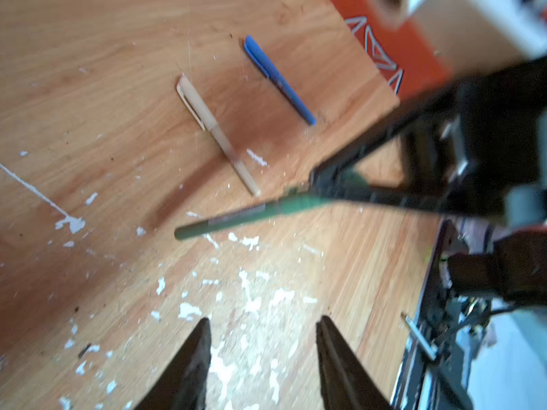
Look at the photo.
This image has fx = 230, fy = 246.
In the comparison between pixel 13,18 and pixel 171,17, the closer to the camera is pixel 13,18.
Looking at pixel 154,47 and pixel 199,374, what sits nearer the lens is pixel 199,374.
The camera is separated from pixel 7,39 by 169 millimetres.
